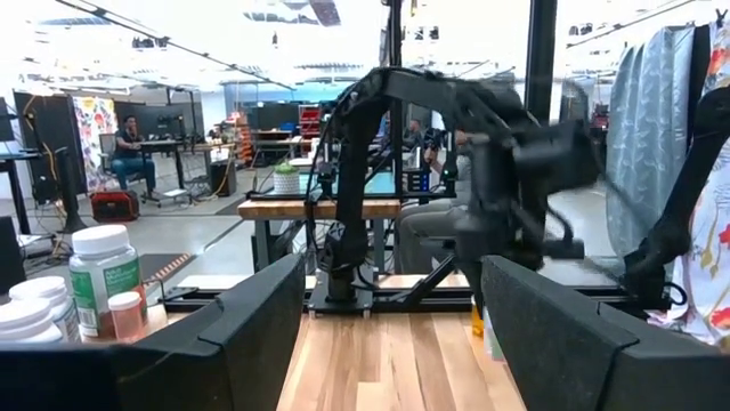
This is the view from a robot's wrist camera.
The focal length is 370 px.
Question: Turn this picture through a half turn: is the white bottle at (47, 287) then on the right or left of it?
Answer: Right

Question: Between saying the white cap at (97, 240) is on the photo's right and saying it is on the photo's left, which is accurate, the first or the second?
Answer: The second

